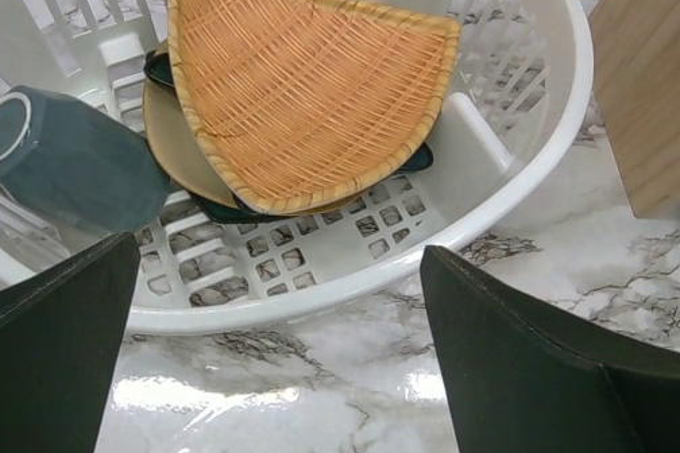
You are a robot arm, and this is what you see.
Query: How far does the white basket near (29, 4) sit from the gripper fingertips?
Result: 0.372 m
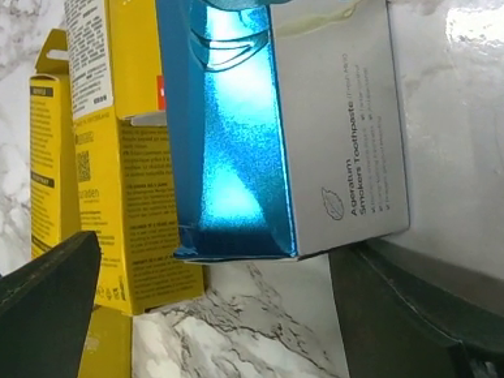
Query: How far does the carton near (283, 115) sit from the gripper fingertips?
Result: 0.051 m
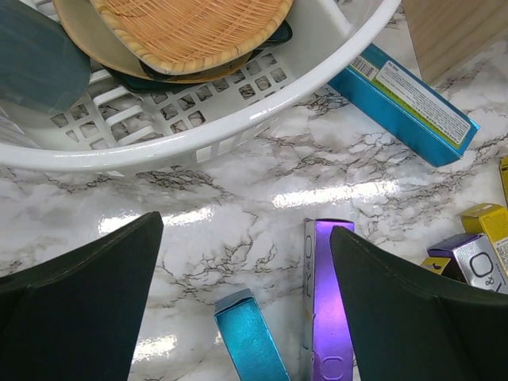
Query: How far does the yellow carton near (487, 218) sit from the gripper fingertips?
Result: 0.329 m
